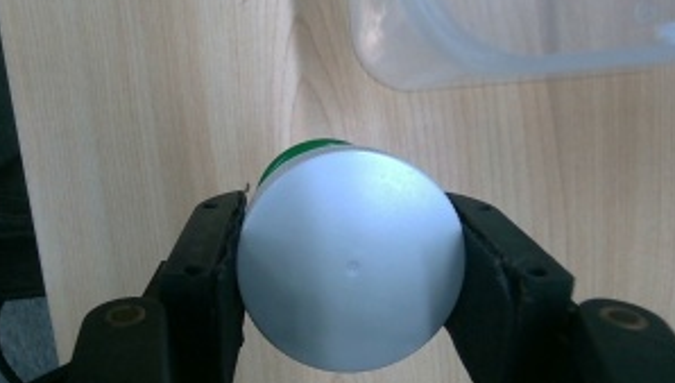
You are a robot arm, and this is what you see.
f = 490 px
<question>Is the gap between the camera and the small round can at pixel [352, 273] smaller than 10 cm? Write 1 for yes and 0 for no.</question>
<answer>1</answer>
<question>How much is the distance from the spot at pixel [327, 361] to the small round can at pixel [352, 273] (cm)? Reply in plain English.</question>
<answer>Just about 1.7 cm.</answer>
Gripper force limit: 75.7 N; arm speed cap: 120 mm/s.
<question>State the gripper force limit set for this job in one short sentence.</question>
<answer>The gripper force limit is 75.7 N.</answer>
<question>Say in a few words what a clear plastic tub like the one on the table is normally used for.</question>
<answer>Storing or holding items</answer>
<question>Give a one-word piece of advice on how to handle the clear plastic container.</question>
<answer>Gently</answer>
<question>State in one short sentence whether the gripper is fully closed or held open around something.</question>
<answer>The gripper is held partly open around a round object.</answer>
